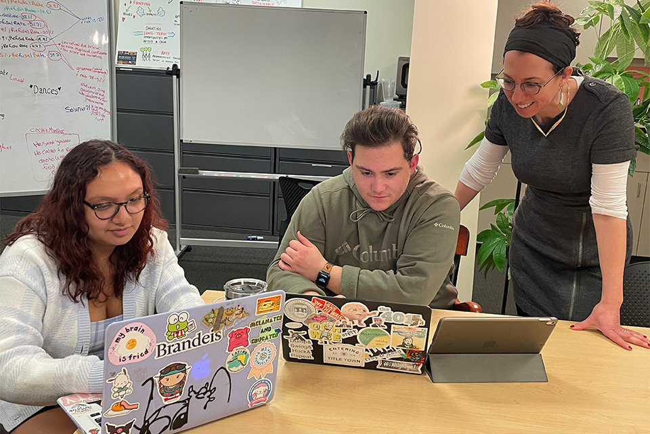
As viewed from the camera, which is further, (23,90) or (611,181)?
(23,90)

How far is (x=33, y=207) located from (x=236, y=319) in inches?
194

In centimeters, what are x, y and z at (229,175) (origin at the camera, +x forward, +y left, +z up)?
(389, 68, 29)

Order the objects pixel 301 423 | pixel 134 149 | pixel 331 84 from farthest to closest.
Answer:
1. pixel 134 149
2. pixel 331 84
3. pixel 301 423

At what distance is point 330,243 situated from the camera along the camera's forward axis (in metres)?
1.58

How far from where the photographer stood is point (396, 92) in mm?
4148

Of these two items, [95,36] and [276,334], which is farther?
[95,36]

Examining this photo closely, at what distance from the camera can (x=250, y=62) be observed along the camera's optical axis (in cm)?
365

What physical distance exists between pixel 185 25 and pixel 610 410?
3.33 m

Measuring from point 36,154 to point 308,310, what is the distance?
103 inches

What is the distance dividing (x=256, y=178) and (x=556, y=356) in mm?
2841

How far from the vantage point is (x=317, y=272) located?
1.41 meters

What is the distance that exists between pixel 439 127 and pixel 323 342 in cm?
159

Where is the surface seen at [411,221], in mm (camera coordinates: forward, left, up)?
(1518, -238, -12)

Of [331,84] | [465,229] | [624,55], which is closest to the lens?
[465,229]

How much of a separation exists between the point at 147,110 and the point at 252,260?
1.61 meters

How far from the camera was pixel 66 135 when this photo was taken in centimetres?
327

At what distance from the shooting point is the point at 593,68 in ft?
8.89

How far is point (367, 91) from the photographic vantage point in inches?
168

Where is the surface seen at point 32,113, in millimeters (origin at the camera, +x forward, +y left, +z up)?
(3088, 1644, 580)

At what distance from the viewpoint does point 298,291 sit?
135cm

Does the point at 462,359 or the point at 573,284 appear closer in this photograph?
the point at 462,359

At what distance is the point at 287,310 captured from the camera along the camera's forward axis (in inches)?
45.6
